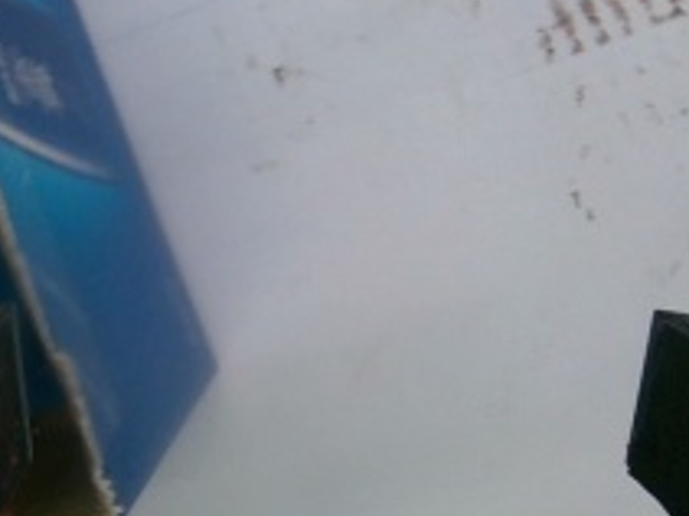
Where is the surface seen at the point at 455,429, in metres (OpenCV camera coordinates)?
(0.050, 0.080, 0.334)

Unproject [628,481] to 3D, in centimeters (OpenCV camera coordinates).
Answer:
(13.1, 10.4, 34.3)

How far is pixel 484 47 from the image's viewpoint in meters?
0.313

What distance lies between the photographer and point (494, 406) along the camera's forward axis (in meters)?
0.334

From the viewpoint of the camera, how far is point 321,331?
32.2 centimetres

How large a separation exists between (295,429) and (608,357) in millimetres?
145

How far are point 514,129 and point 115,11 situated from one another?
17.7 centimetres

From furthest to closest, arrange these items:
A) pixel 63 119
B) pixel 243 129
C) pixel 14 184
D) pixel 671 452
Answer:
pixel 243 129 → pixel 63 119 → pixel 14 184 → pixel 671 452

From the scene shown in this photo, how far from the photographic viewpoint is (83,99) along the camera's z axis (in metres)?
0.250

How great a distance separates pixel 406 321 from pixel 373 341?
1.7 cm

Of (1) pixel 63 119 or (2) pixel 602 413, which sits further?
(2) pixel 602 413

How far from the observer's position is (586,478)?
0.342 m

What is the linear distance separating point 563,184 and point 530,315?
0.192 ft

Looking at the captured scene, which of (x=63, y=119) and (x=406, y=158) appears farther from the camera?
(x=406, y=158)

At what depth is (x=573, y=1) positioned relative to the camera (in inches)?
12.40

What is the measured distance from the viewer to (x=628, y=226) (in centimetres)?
32.8

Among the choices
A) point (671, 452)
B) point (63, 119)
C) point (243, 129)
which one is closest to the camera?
point (671, 452)

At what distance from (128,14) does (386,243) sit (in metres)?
0.148

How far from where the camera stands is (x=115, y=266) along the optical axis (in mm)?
219

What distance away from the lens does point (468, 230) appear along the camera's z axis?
321mm

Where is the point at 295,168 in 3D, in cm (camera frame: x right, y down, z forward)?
(-2.2, -3.9, 31.1)

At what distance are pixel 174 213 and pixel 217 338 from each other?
0.060 meters
